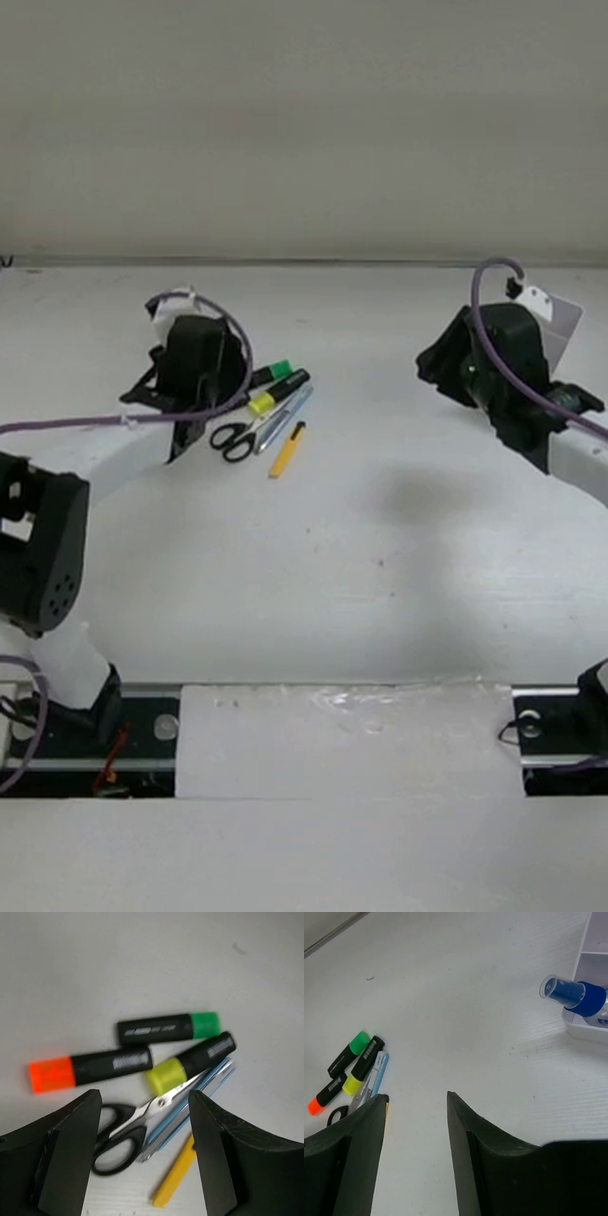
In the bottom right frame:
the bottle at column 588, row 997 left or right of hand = right
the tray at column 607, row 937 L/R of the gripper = right
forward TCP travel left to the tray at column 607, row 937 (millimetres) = 170
